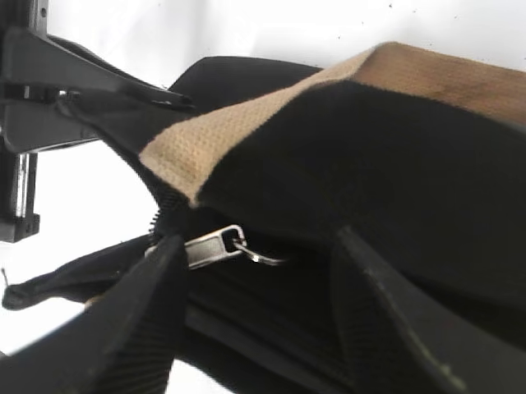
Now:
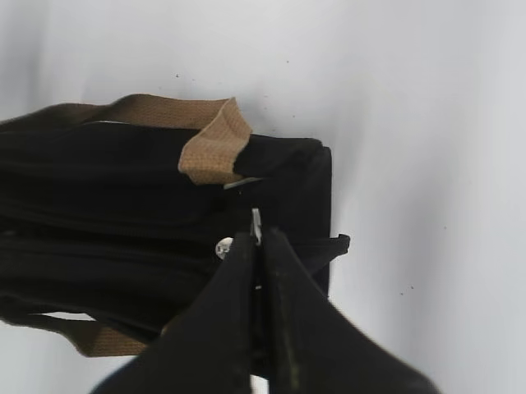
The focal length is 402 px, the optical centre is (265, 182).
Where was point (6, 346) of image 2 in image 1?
hidden
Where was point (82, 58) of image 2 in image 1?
out of view
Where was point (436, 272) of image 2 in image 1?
out of view
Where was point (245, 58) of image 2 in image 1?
out of view
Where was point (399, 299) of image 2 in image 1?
out of view
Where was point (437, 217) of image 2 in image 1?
out of view
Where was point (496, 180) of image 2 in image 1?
out of view
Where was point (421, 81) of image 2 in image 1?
out of view
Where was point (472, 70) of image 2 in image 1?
out of view
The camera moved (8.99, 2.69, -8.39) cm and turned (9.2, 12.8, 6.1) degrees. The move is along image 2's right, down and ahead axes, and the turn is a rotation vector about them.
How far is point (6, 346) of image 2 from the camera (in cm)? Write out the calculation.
In image 1: hidden, so can't triangulate
Depth by eye ≈ 40.8 cm
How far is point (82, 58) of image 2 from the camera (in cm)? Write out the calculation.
In image 1: out of view, so can't triangulate
Depth by eye ≈ 38.6 cm
